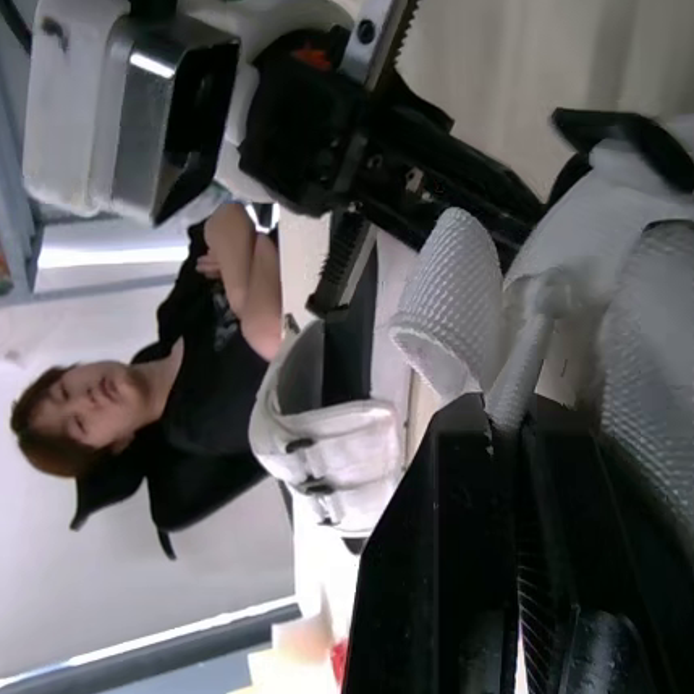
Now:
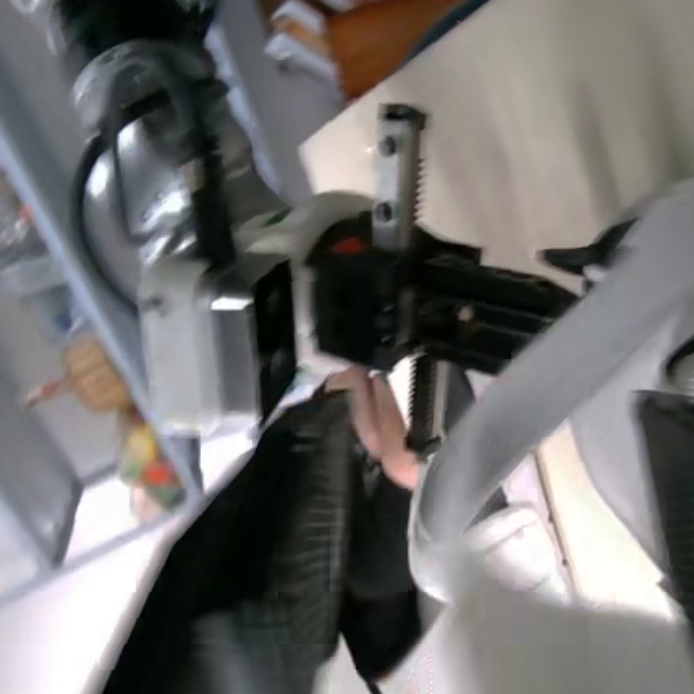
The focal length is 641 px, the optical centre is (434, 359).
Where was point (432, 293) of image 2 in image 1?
[386, 147]
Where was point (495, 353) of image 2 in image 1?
hidden
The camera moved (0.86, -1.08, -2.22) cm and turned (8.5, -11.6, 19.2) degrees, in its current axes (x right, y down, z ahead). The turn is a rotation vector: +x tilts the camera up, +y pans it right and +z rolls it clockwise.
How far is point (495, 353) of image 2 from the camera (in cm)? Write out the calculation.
In image 1: hidden, so can't triangulate
Depth ≈ 20.6 cm
